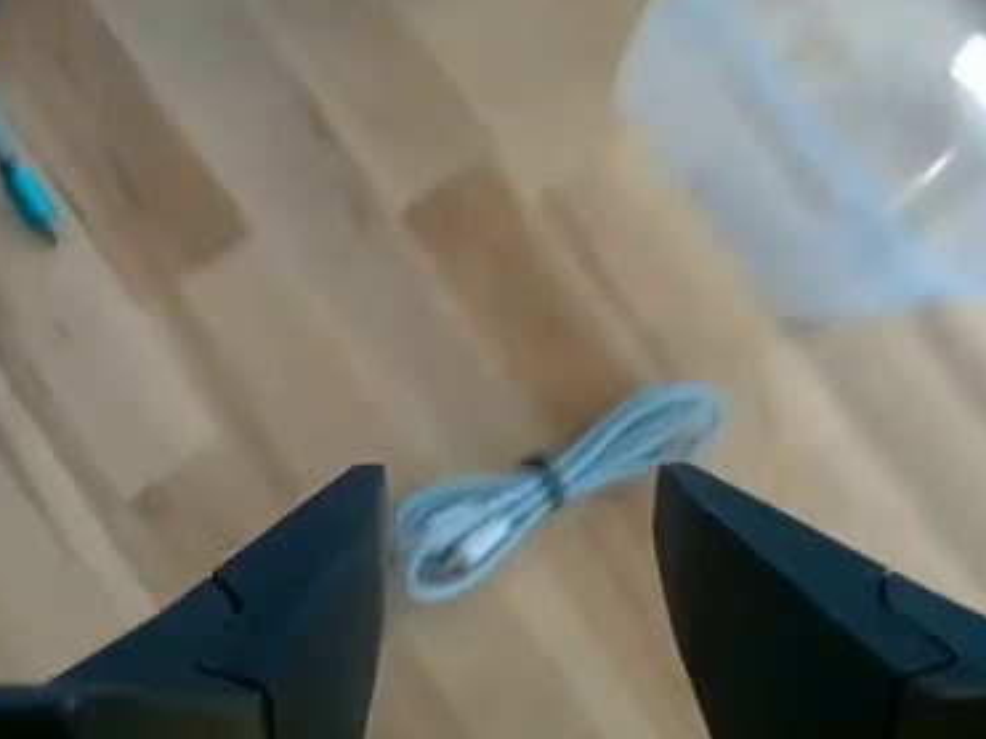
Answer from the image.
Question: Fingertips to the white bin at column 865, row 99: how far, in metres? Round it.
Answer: Looks like 0.29 metres.

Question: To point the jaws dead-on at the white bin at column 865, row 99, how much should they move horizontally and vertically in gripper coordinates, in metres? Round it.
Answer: The gripper should go 0.15 metres right and 0.03 metres up.

